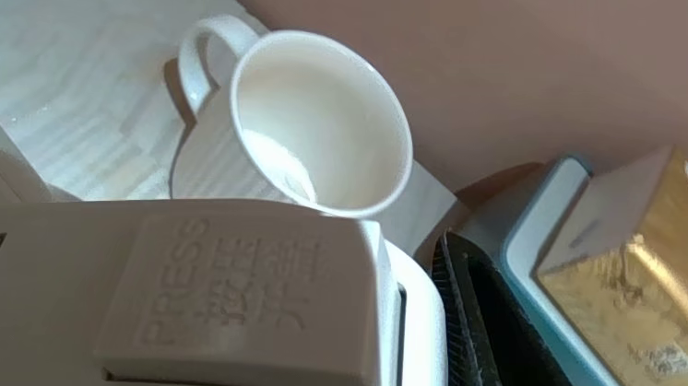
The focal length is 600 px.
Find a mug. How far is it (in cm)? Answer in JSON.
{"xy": [301, 141], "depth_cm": 31.8}
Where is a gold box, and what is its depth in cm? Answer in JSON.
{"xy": [666, 290], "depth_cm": 27.1}
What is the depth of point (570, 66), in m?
0.333
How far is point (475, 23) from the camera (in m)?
0.332
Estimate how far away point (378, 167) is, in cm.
29.1
